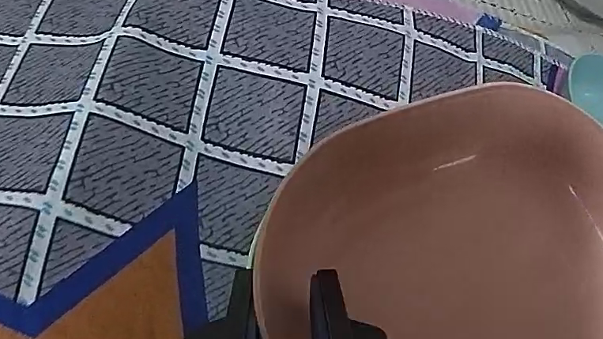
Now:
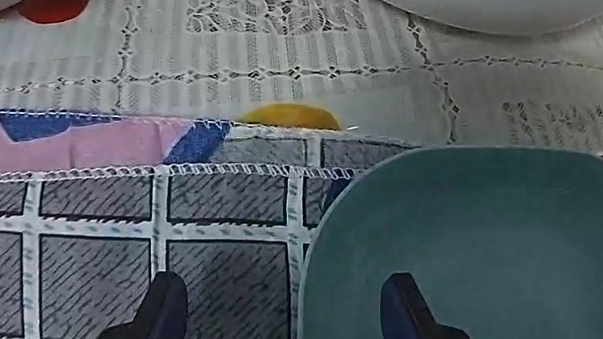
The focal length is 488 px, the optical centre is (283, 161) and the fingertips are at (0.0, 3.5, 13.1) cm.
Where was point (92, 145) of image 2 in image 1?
[434, 4]
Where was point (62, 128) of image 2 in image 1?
out of view
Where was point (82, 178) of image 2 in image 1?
[437, 18]
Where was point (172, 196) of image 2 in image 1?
[484, 44]
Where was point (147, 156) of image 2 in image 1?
[467, 20]
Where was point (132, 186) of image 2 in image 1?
[464, 31]
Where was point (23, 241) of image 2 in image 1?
[404, 40]
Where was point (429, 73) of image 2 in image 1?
[578, 33]
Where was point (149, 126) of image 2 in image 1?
[459, 6]
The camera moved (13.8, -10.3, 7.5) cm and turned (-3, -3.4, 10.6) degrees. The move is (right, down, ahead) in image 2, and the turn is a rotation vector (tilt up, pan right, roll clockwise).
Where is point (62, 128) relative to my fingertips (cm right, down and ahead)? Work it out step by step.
In image 1: out of view, so can't triangulate
Depth by eye ≈ 15.7 cm
Right of the camera ≈ -7.7 cm
Down from the camera ≈ -1.1 cm
From the fingertips = (right, down, depth) − fingertips = (-7.7, -1.1, 15.7) − (0.0, 3.5, 13.1) = (-7.7, -4.6, 2.6) cm
If I closed now, would that point be between the fingertips? no
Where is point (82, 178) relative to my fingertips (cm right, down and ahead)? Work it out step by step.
In image 1: (437, 18)
Lens distortion: large, but it mostly cancels out here
With the camera's turn undone = (437, 18) rotated by (3, 3.4, -10.6) degrees = (440, -43)
Parallax in x = 440 − 82 = 358 px
Pixels from centre = 440 − 283 = 157 px
Depth = (focal length × move right − pixels from centre × move ahead) / parallax = (488 × 13.8 − 157 × 7.5) / 358 = (6734.4 − 1177.5) / 358 = 5556.9 / 358 = 15.5 cm
Right of the camera ≈ -6.8 cm
Down from the camera ≈ 0.6 cm
From the fingertips = (right, down, depth) − fingertips = (-6.8, 0.6, 15.5) − (0.0, 3.5, 13.1) = (-6.8, -2.9, 2.4) cm
If I closed now, would that point be between the fingertips? no
